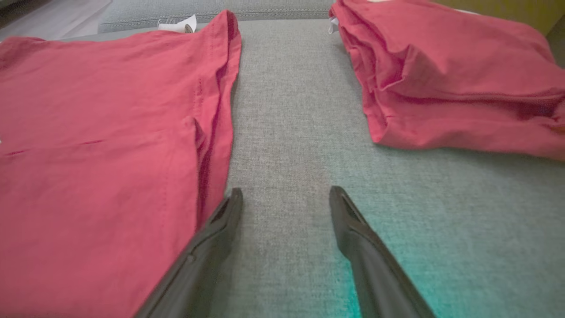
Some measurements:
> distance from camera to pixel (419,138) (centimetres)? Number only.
11.5
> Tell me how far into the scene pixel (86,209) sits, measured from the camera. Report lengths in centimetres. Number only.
10.4
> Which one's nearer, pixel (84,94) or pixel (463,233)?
pixel (463,233)
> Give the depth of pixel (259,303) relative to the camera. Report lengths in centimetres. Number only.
8.2
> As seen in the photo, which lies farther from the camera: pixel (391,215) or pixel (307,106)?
pixel (307,106)
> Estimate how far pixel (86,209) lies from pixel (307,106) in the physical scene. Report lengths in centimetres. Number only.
13.4
